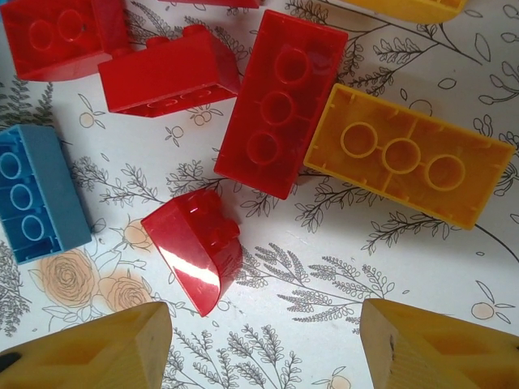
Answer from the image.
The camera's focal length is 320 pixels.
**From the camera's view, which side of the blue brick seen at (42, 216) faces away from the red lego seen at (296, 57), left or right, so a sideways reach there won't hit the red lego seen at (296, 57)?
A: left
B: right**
A

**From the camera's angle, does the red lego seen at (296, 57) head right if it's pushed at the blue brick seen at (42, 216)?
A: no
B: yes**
A

